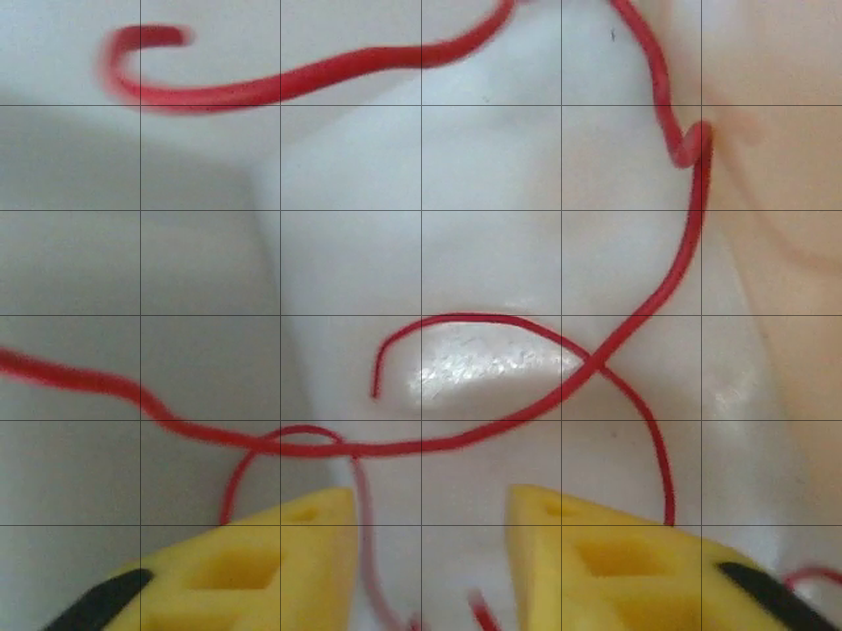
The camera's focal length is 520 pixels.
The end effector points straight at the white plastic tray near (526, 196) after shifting 2 cm right and 5 cm up.
